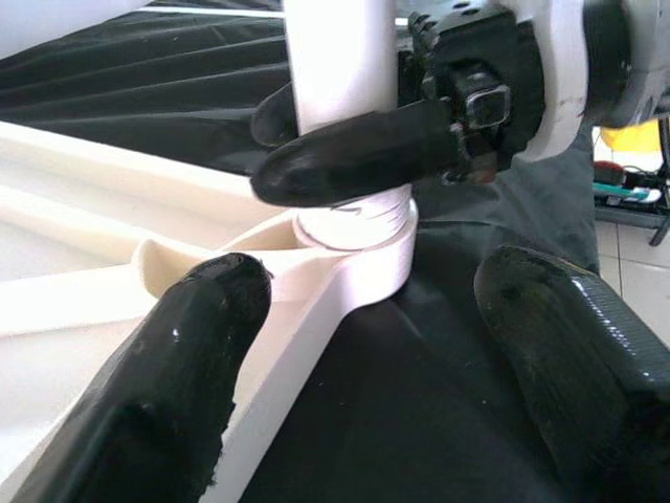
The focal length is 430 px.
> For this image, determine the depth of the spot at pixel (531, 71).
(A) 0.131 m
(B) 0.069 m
A
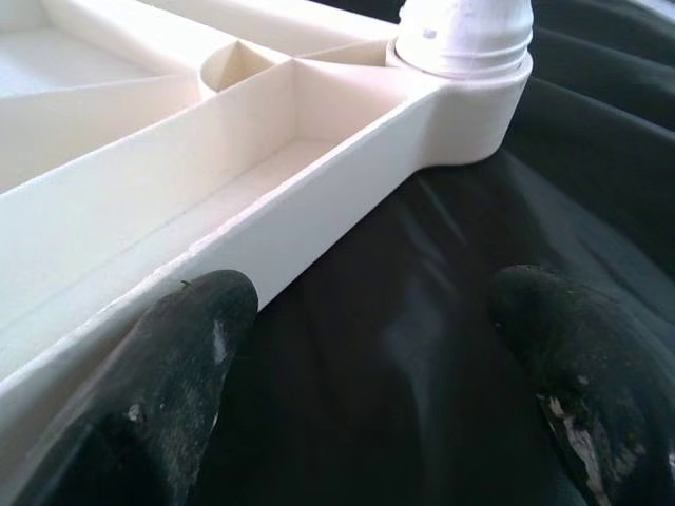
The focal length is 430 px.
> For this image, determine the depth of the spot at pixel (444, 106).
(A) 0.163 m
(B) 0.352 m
A
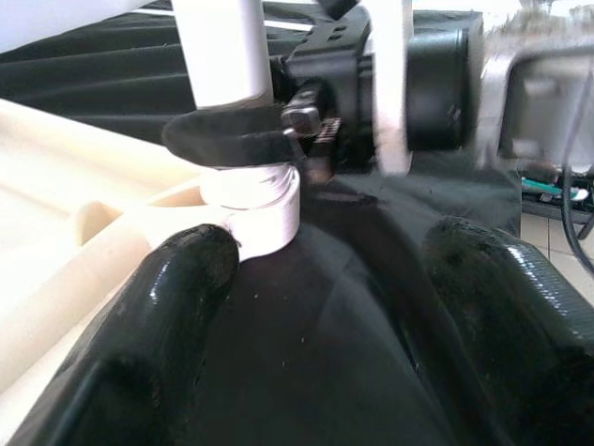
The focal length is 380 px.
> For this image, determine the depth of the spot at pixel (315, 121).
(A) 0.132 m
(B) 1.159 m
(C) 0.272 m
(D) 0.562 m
A
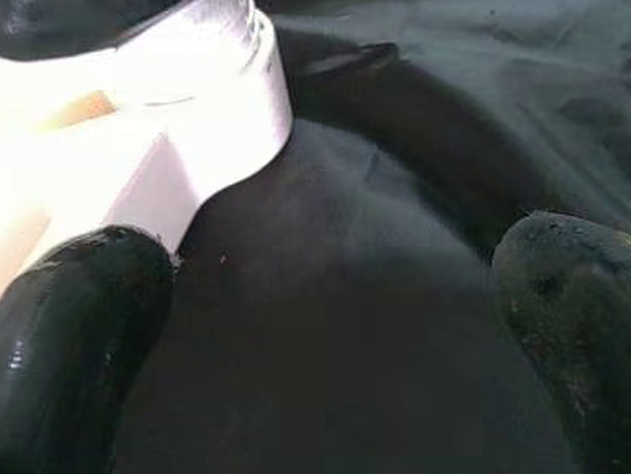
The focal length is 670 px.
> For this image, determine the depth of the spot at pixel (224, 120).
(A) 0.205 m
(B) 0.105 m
A
